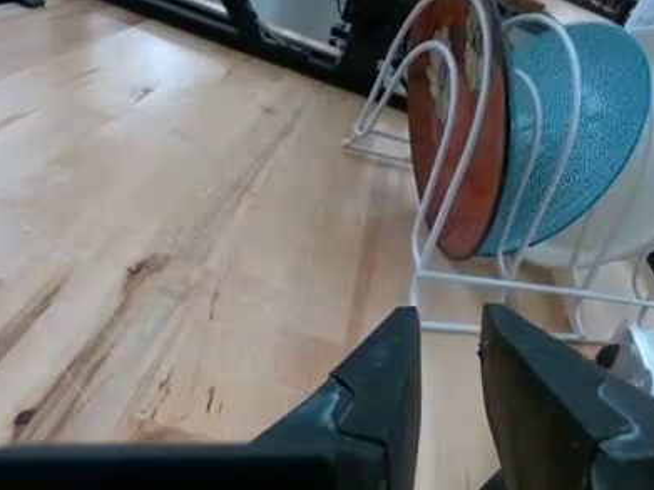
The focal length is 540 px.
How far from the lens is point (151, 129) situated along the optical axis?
0.469 meters

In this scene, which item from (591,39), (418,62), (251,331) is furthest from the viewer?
(418,62)

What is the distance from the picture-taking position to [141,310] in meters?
0.303

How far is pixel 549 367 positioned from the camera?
0.243 feet

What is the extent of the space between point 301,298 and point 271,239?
6.1cm

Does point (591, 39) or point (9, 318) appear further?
point (591, 39)

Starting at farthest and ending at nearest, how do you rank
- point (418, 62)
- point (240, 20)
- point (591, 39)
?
point (240, 20) > point (418, 62) > point (591, 39)

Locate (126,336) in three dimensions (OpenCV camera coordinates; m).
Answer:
(-0.099, 0.046, 0.286)

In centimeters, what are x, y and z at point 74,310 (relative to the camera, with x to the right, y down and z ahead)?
(-12.6, 3.3, 29.1)

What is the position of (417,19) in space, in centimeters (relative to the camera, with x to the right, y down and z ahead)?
(7.4, -18.4, 43.8)

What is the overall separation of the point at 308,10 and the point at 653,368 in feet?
10.783

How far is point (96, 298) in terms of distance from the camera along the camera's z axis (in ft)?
0.989

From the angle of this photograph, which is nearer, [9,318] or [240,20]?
[9,318]

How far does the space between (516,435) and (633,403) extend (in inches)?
1.00

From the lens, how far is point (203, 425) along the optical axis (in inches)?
10.09

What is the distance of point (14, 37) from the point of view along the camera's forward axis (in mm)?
535

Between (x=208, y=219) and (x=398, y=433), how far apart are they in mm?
334

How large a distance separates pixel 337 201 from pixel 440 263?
102 mm

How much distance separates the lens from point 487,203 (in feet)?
1.115

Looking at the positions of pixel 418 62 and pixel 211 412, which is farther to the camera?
pixel 418 62

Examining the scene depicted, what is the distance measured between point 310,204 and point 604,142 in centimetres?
22.7

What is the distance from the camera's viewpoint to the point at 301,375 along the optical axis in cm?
29.7

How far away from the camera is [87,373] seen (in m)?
0.263
